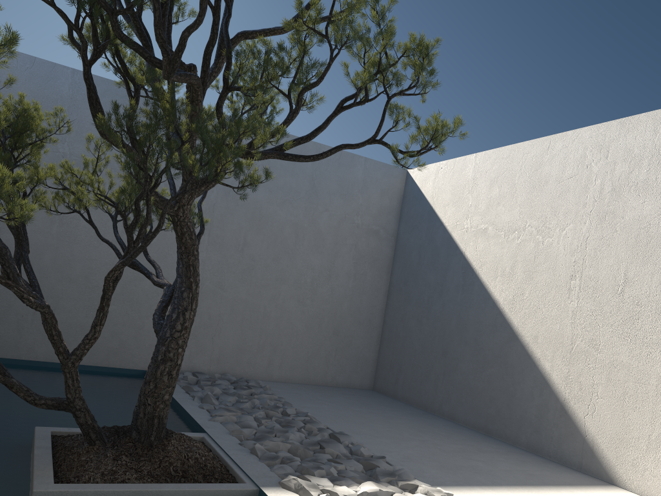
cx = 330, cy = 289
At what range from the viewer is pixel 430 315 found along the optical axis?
20.4 feet

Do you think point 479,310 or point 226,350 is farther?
point 226,350

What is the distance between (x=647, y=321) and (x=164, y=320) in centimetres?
329

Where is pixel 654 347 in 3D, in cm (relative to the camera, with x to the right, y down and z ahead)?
(225, 40, 396)

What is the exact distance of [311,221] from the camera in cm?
653

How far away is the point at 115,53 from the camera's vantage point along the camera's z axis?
2642mm

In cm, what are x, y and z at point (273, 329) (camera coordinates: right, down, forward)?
(-64, 44, 638)

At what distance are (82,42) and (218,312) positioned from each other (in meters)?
4.07

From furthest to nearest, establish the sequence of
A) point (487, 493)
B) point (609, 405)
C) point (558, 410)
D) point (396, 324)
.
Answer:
point (396, 324)
point (558, 410)
point (609, 405)
point (487, 493)

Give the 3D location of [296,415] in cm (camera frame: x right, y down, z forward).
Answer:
(-28, 103, 464)

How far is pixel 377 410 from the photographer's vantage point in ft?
18.4

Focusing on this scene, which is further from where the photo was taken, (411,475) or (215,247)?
(215,247)

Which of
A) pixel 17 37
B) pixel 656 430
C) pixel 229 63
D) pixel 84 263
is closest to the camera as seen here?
pixel 17 37

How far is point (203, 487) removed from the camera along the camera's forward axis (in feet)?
8.93

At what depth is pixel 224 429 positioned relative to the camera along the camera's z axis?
3884 millimetres

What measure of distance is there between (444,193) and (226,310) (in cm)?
272

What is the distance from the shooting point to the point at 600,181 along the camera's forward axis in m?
4.56

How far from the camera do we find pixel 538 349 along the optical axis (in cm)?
486

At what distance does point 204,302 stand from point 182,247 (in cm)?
304

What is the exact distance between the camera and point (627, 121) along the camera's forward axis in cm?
443

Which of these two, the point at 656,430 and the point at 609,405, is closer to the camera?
the point at 656,430

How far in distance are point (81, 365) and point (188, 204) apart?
3237 millimetres

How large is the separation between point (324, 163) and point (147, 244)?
4370mm
